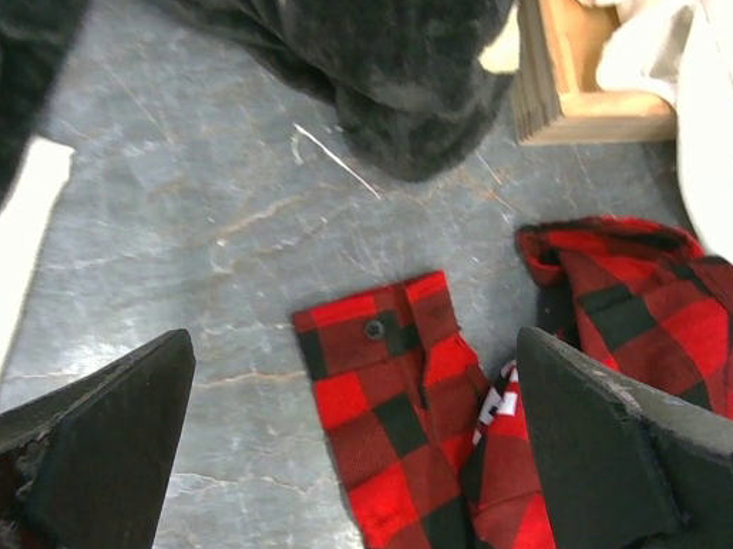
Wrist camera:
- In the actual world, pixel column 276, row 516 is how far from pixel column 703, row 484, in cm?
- 27.9 centimeters.
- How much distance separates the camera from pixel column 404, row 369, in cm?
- 33.6 centimeters.
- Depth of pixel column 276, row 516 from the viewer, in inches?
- 12.2 inches.
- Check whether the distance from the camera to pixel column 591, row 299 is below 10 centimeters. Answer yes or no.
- No.
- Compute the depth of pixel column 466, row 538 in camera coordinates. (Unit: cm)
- 33.6 centimeters.
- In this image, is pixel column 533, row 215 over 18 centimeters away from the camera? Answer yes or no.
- Yes.
